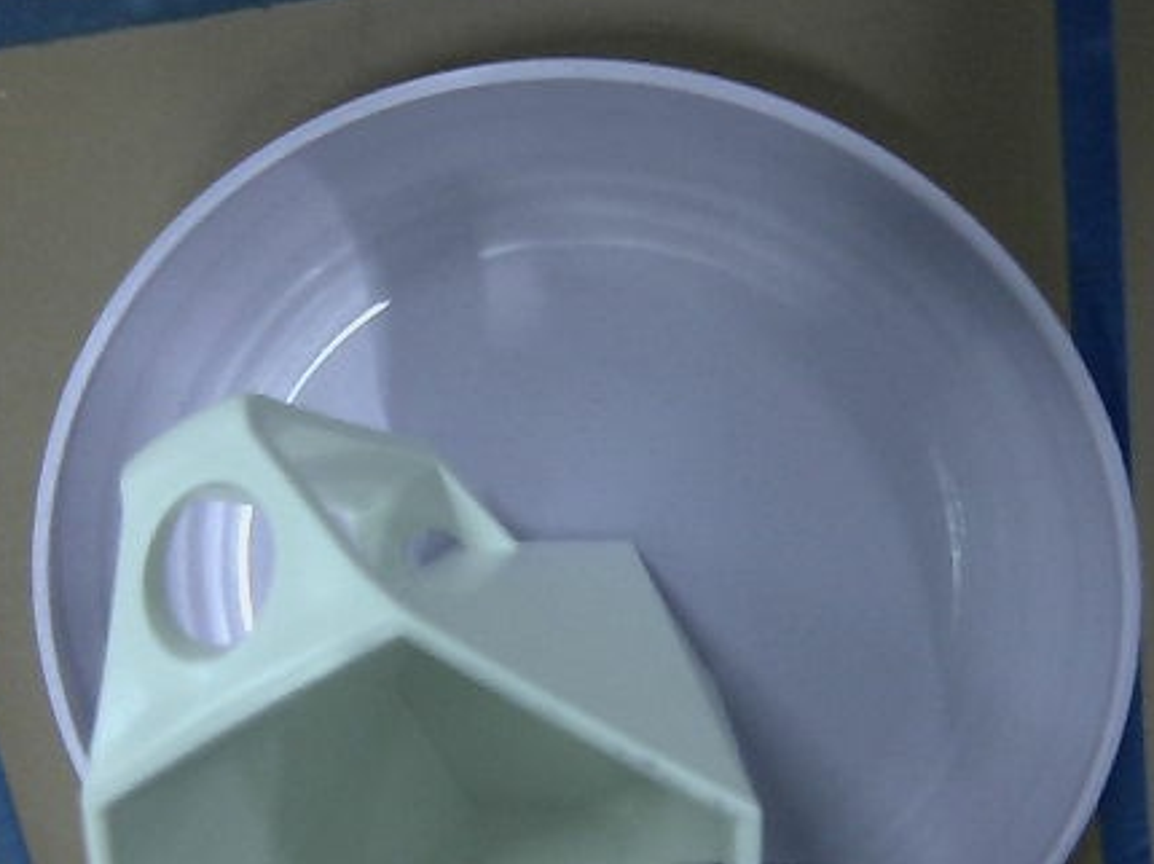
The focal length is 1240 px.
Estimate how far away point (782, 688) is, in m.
0.25
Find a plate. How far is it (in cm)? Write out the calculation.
Position in the image: (688, 326)
Edge pixels: (95, 332), (1136, 645)
Span in pixels = √((1136 − 95)² + (645 − 332)²) = 1087 px
Physical span ≈ 19.1 cm
Depth = focal length × physical span ÷ span in pixels = 1240 × 19.1 ÷ 1087 = 21.8 cm
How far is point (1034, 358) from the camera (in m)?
0.21
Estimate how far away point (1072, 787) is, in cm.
23.1
